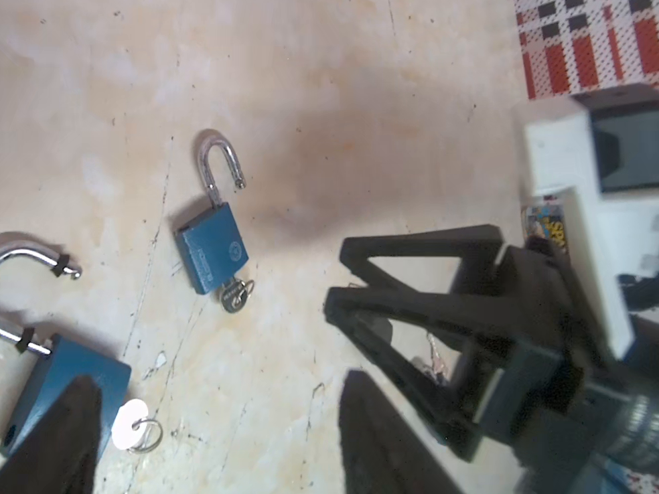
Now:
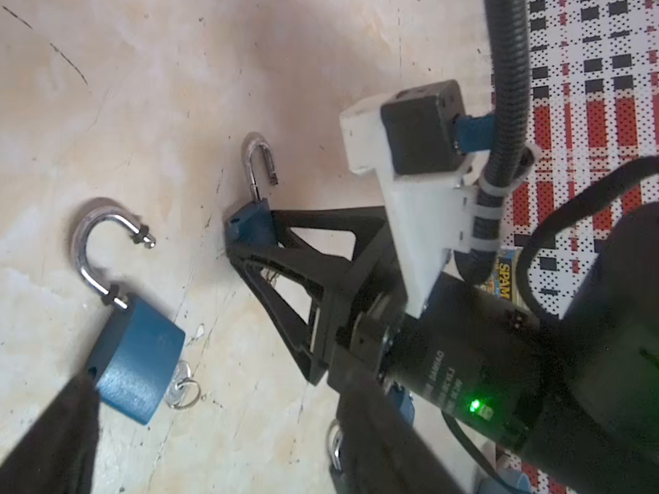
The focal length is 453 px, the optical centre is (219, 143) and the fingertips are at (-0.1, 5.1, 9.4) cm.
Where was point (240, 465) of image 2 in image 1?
out of view
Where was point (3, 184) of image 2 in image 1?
out of view
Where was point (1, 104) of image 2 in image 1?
out of view
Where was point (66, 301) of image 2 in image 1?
out of view
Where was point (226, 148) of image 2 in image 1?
[168, 151]
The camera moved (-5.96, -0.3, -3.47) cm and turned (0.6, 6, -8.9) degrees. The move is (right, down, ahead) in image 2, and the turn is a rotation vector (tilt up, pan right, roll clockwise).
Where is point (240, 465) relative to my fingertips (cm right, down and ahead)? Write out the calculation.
Same point in image 1: out of view, so can't triangulate
Estimated depth ≈ 28.1 cm
Right of the camera ≈ 1.3 cm
Down from the camera ≈ 18.7 cm
From the fingertips = (right, down, depth) - fingertips = (1.3, 18.7, 28.1) - (-0.1, 5.1, 9.4) = (1.4, 13.6, 18.7) cm
Would the fingertips close on that exact spot? no
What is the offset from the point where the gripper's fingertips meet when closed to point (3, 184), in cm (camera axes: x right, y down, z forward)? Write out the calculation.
Same point in image 1: out of view, so can't triangulate
Estimated depth ≈ 18.9 cm
Right of the camera = (x - centre x) · depth / focal length = (3 - 219) · 18.9 / 453 = -9.0 cm
Down from the camera = (y - centre y) · depth / focal length = (184 - 143) · 18.9 / 453 = 1.7 cm
From the fingertips = (right, down, depth) - fingertips = (-9.0, 1.7, 18.9) - (-0.1, 5.1, 9.4) = (-8.9, -3.4, 9.5) cm
Would the fingertips close on that exact spot? no
